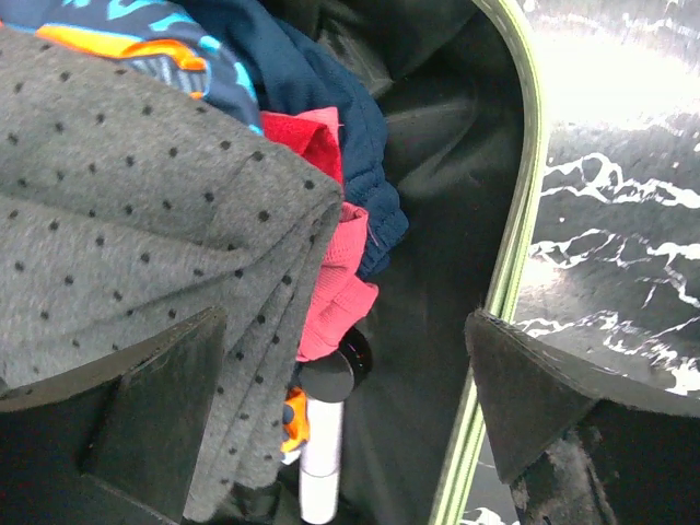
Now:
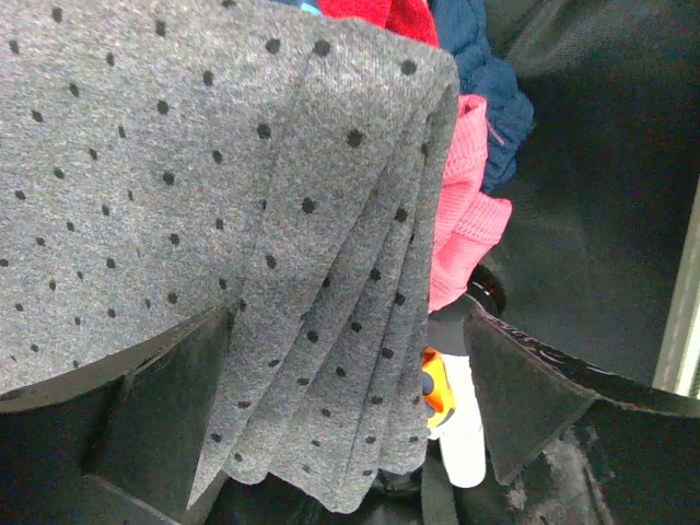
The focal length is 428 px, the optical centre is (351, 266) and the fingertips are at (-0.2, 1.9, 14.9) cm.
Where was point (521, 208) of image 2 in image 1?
[389, 293]
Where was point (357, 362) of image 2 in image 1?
[234, 383]
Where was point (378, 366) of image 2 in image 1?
[251, 389]
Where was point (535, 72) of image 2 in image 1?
[416, 198]
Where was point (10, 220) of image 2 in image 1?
out of view
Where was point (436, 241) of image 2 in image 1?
[317, 305]
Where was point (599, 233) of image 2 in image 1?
[441, 319]
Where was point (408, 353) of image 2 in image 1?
[275, 383]
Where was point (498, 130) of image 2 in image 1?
[376, 235]
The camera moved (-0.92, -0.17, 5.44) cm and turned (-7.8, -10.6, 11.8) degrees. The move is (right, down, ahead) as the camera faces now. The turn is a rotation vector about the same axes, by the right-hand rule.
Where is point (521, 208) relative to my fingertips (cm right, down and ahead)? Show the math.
Match in image 1: (389, 293)
Lens distortion: small
With the camera's turn undone = (389, 293) rotated by (7.8, 10.6, -11.8) degrees = (470, 218)
Parallax in x = 470 − 521 = -51 px
Pixels from centre = 470 − 351 = 119 px
Depth = (focal length × move right − pixels from centre × move ahead) ÷ parallax = (428 × (-0.92) − 119 × 5.44) ÷ (-51) = (-393.76 − 647.36) ÷ (-51) = -1041.12 ÷ (-51) = 20.4 cm
Right of the camera = (x − centre x) × depth ÷ focal length = (521 − 351) × 20.4 ÷ 428 = 8.1 cm
Down from the camera = (y − centre y) × depth ÷ focal length = (208 − 266) × 20.4 ÷ 428 = -2.8 cm
Offset = (right, down, depth) − fingertips = (8.1, -2.8, 20.4) − (-0.2, 1.9, 14.9) = (8.3, -4.7, 5.5) cm
If I closed now, would that point be between the fingertips? no
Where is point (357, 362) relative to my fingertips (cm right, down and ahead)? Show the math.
Match in image 1: (234, 383)
Lens distortion: small
With the camera's turn undone = (234, 383) rotated by (7.8, 10.6, -11.8) degrees = (336, 332)
Parallax in y = 332 − 362 = -30 px
Pixels from centre = 332 − 266 = 66 px
Depth = (focal length × move down − pixels from centre × move ahead) ÷ parallax = (428 × (-0.17) − 66 × 5.44) ÷ (-30) = (-72.76 − 359.04) ÷ (-30) = -431.8 ÷ (-30) = 14.4 cm
Right of the camera = (x − centre x) × depth ÷ focal length = (357 − 351) × 14.4 ÷ 428 = 0.2 cm
Down from the camera = (y − centre y) × depth ÷ focal length = (362 − 266) × 14.4 ÷ 428 = 3.2 cm
Offset = (right, down, depth) − fingertips = (0.2, 3.2, 14.4) − (-0.2, 1.9, 14.9) = (0.4, 1.3, -0.5) cm
If I closed now, would that point be between the fingertips? yes
